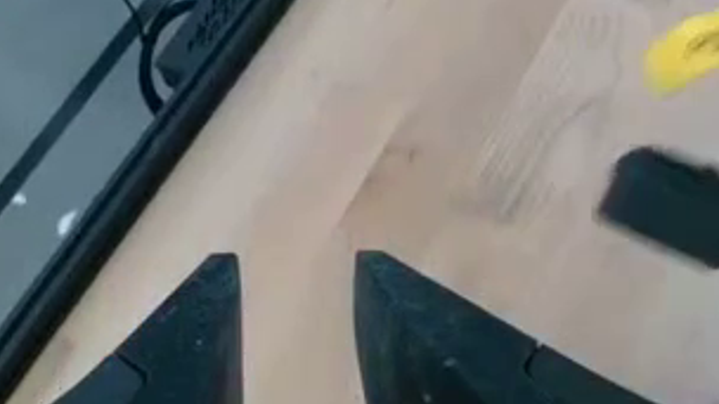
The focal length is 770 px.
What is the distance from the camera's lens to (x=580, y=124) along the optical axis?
0.384m

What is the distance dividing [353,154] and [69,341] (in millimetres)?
183

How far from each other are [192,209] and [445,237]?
0.464ft

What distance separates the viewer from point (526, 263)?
0.356 meters

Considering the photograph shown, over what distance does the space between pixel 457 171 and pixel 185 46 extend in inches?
23.48

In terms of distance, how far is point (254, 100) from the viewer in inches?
17.77

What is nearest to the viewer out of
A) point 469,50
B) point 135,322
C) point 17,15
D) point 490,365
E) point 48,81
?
point 490,365

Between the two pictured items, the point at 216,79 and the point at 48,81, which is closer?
the point at 216,79

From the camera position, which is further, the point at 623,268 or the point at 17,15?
the point at 17,15

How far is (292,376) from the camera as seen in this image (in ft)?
1.174

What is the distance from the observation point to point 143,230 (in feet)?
1.395

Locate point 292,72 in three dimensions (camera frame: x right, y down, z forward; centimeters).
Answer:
(-4.1, -7.8, 45.4)

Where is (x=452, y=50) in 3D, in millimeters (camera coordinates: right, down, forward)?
(49, -83, 428)

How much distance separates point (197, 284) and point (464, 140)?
315 mm

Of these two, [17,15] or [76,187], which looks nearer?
[76,187]

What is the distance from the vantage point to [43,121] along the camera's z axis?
1788mm

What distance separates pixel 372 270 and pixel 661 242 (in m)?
0.115

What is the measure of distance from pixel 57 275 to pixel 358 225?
0.548 ft

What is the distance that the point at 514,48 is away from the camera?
418mm

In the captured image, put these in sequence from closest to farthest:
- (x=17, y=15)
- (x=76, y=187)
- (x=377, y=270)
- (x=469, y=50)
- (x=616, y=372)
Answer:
(x=377, y=270), (x=616, y=372), (x=469, y=50), (x=76, y=187), (x=17, y=15)

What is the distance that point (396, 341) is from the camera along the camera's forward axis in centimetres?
8.9

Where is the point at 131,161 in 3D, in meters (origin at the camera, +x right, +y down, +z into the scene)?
(-0.133, -0.023, 0.433)

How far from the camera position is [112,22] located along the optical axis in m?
1.909
